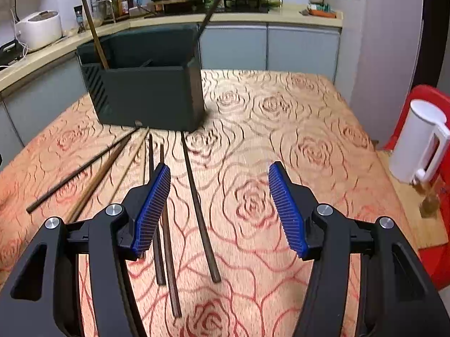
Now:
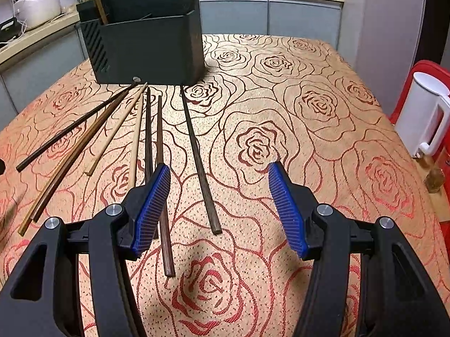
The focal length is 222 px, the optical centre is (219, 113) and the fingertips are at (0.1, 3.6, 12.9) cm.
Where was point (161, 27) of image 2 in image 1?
[161, 77]
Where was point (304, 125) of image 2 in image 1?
[298, 176]
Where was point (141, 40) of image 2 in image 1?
[142, 88]
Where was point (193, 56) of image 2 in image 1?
[193, 103]
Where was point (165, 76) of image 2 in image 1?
[166, 121]
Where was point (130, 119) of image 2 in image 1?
[134, 168]
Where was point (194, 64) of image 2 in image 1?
[194, 109]
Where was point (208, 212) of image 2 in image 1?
[209, 263]
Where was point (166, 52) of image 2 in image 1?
[166, 101]
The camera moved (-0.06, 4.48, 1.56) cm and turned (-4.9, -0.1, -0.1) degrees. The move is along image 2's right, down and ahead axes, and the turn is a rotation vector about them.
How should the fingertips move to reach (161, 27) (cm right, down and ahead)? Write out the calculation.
Same point in image 1: (161, 77)
Lens distortion: too large to triangulate
Depth by eye ≈ 29.6 cm
Right of the camera ≈ -8.4 cm
Down from the camera ≈ -12.5 cm
Offset = (right, down, depth) - fingertips = (-8.4, -12.5, 29.6) - (0.1, 3.6, 12.9) = (-8.5, -16.1, 16.7) cm
If I closed now, would that point be between the fingertips? no
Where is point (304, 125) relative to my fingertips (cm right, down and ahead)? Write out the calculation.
Same point in image 1: (298, 176)
Lens distortion: too large to triangulate
Depth by eye ≈ 25.6 cm
Right of the camera ≈ 10.3 cm
Down from the camera ≈ 1.4 cm
Offset = (right, down, depth) - fingertips = (10.3, 1.4, 25.6) - (0.1, 3.6, 12.9) = (10.2, -2.2, 12.7) cm
If I closed now, would that point be between the fingertips? no
